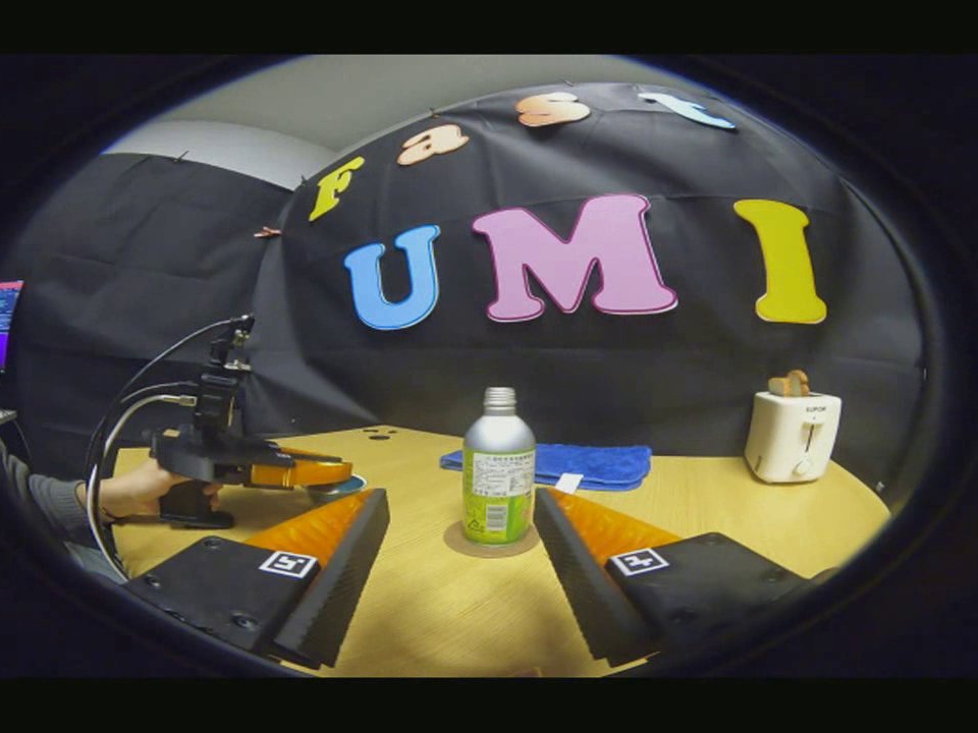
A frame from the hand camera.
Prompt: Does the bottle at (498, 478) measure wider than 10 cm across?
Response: No

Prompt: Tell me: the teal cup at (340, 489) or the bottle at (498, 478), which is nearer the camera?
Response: bottle

